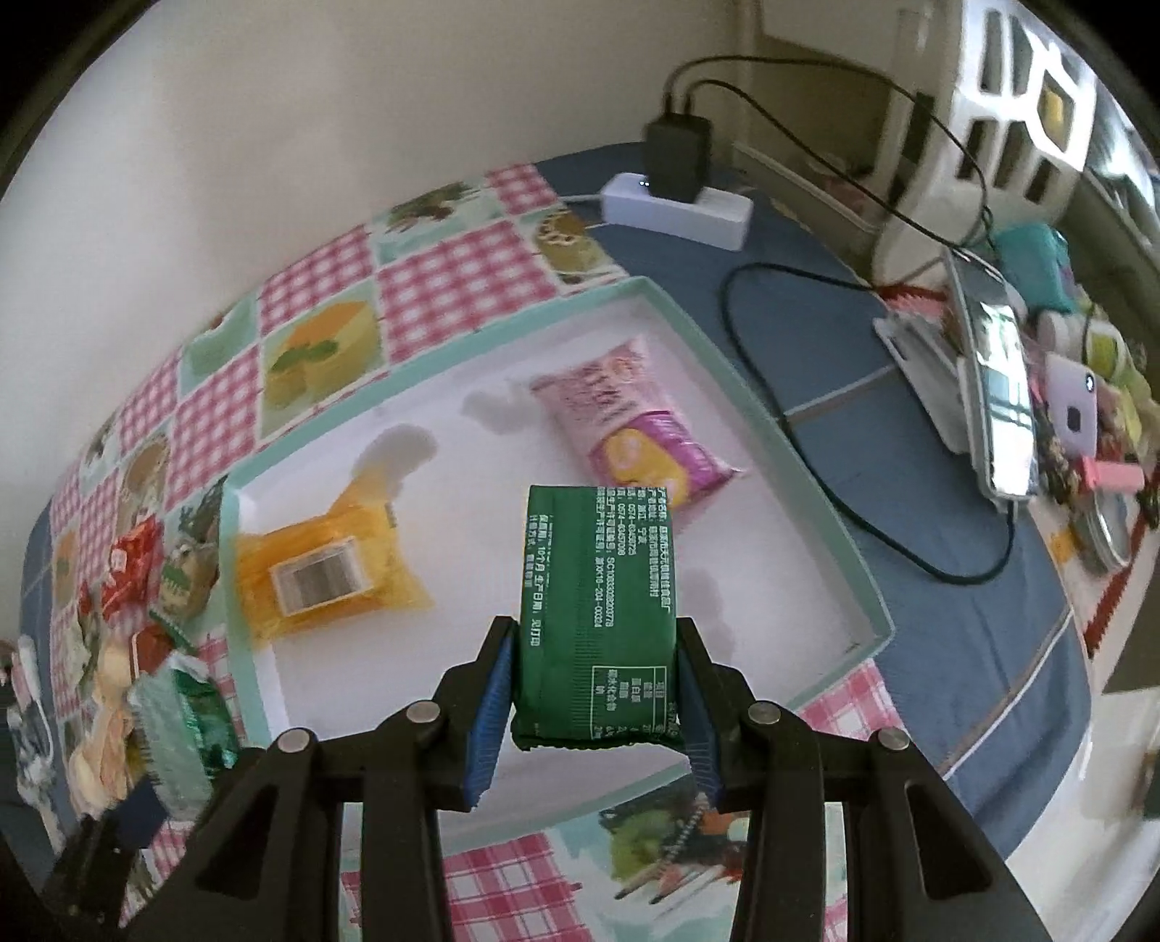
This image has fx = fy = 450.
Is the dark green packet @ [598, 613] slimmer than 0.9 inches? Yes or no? No
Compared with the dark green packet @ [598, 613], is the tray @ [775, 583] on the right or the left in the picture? Right
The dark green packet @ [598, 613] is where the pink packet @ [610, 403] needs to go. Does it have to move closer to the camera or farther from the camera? Closer
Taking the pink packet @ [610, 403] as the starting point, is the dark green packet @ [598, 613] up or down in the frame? Down
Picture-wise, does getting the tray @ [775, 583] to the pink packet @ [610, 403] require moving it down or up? Up
